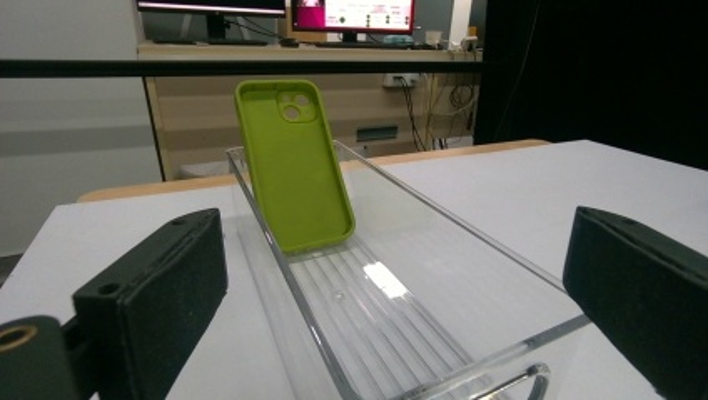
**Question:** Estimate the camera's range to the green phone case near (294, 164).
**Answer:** 309 millimeters from the camera.

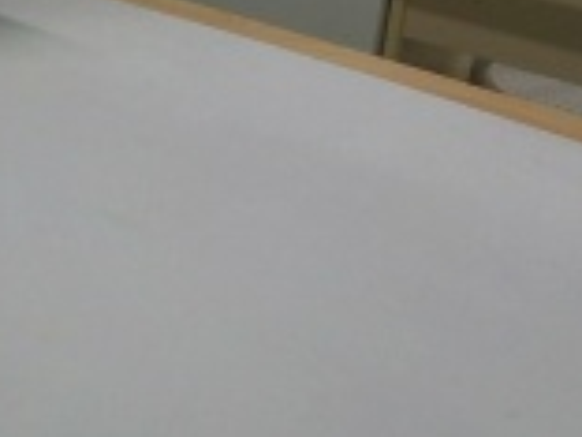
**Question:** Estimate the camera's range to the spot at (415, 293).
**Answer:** 285 millimeters from the camera.

